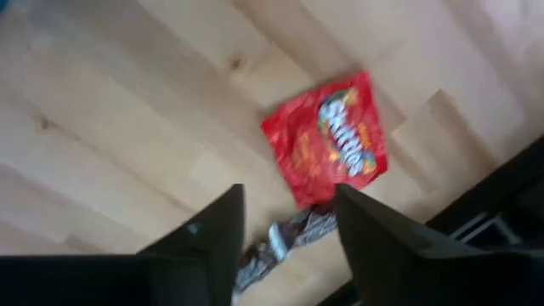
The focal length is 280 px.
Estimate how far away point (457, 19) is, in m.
0.167
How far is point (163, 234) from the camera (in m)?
0.220
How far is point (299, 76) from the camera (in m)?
0.174
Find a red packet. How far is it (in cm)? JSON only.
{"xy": [324, 134], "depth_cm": 18.5}
